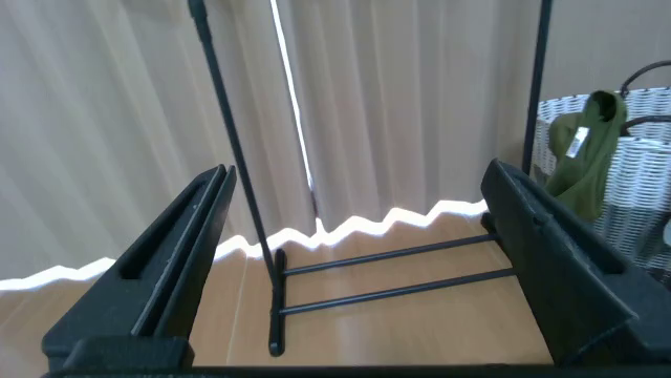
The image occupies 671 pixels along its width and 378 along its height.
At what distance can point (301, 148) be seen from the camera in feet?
3.648

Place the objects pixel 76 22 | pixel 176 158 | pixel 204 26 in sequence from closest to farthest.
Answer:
1. pixel 204 26
2. pixel 76 22
3. pixel 176 158

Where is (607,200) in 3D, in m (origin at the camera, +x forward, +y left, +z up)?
(0.709, -0.588, -0.025)

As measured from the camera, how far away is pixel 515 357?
0.793m

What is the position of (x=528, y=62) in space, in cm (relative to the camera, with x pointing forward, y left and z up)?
(101.6, -60.2, 37.7)

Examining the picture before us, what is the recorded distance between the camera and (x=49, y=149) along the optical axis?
1.056m

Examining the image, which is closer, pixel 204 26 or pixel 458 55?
pixel 204 26

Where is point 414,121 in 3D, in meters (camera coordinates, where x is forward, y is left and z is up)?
(1.072, -0.269, 0.210)

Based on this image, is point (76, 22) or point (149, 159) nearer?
point (76, 22)

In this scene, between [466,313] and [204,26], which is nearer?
[204,26]

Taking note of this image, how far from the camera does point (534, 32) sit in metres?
0.969

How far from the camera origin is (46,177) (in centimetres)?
110.1

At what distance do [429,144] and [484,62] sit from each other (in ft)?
0.945

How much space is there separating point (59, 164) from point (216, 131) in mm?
514

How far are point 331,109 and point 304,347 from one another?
692mm

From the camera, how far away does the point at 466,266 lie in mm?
1050

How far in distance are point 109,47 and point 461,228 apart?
122.3 centimetres

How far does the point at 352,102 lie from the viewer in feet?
3.413

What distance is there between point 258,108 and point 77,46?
19.74 inches

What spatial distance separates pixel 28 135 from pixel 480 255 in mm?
1431

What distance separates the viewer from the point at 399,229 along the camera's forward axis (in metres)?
1.245

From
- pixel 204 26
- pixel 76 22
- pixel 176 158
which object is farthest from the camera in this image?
pixel 176 158

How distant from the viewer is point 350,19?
3.025ft
